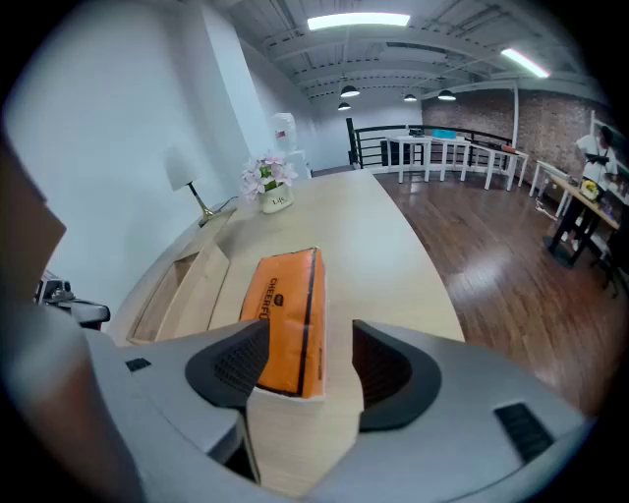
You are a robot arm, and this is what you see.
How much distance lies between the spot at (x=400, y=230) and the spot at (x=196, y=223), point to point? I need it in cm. 96.4 cm
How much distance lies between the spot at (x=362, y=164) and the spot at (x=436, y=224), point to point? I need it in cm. 223.6 cm
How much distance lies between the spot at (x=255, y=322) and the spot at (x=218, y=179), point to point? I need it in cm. 125.7 cm
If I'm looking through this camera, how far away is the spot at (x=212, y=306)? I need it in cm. It's about 23.6 cm away.
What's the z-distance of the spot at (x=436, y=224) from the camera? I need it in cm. About 128.4 cm from the camera.
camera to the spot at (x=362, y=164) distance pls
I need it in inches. 112.5 in.
